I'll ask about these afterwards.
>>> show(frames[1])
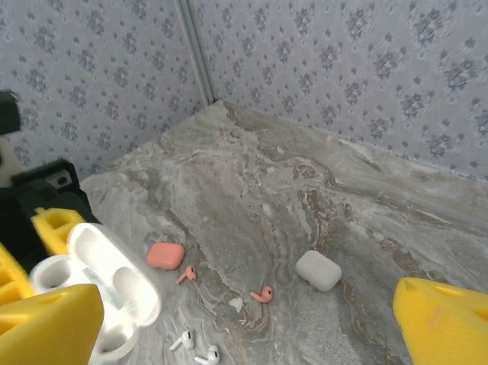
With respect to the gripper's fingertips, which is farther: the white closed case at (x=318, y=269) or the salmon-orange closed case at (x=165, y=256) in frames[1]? The salmon-orange closed case.
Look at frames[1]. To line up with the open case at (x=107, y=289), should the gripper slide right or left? Left.
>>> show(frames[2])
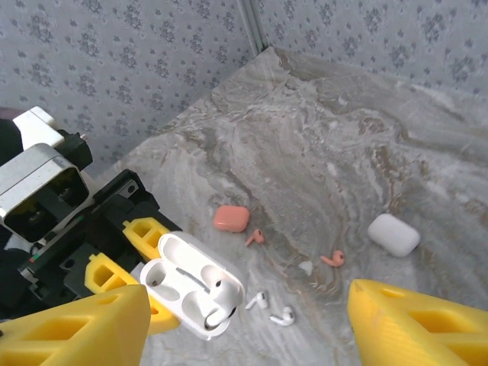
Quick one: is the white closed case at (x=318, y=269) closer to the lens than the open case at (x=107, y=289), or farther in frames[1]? Farther.
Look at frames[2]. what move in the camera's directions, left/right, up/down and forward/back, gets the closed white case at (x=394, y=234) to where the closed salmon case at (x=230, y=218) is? Left: 219 millimetres, then up: 9 millimetres, then forward: 101 millimetres.
